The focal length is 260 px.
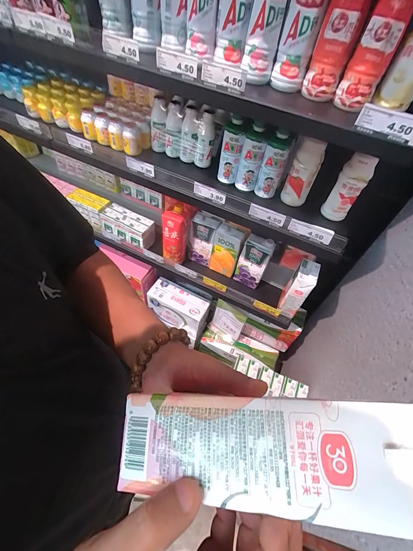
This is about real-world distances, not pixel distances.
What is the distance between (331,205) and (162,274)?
749 millimetres

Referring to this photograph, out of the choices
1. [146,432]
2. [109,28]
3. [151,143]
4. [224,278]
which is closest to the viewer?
[146,432]

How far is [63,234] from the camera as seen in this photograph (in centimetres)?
30.3

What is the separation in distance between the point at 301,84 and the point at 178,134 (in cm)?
34.7

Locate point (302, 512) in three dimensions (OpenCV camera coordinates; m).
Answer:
(0.052, 0.128, 0.139)

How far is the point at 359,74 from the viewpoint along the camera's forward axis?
1.417 feet

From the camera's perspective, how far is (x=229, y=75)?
0.458m

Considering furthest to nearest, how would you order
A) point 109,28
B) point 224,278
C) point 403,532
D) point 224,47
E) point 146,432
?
1. point 224,278
2. point 109,28
3. point 224,47
4. point 146,432
5. point 403,532

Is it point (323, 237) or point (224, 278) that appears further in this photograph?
point (224, 278)

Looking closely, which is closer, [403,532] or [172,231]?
[403,532]

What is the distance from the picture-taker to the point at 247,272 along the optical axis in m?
0.894

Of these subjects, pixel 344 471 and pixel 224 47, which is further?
pixel 224 47

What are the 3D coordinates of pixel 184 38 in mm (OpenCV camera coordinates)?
(-45, -489, 531)

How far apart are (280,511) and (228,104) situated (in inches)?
22.87

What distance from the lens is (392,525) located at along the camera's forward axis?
0.418 ft

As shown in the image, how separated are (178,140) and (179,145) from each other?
13 millimetres

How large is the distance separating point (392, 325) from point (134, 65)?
0.794 metres

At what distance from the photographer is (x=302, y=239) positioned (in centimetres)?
63.2

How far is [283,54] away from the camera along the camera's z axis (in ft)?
1.541

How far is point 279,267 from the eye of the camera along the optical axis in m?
0.897

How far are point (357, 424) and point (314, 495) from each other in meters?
0.045

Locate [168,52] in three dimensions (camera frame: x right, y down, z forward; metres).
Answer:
(-0.072, -0.420, 0.485)

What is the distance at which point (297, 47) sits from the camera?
1.460ft
